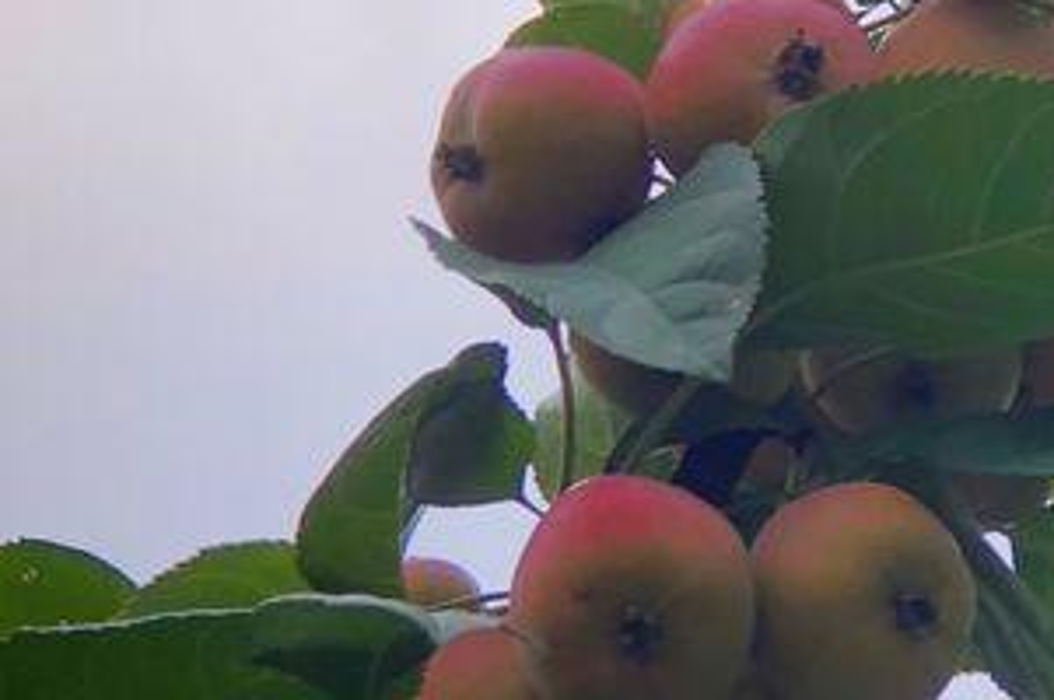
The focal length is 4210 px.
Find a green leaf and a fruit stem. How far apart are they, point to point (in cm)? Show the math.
Green leaf: at (985, 211), depth: about 56.0 cm
Fruit stem: at (565, 400), depth: about 57.8 cm
Gap in the image plane: about 6.3 cm
Depth gap = 57.8 - 56.0 = 1.8 cm
Straight-line distance = sqrt(gap in the image plane^2 + depth gap^2) = sqrt(6.3^2 + 1.8^2) = 6.6 cm
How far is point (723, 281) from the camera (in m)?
0.535
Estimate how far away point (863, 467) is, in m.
0.570
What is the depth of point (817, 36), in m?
0.582
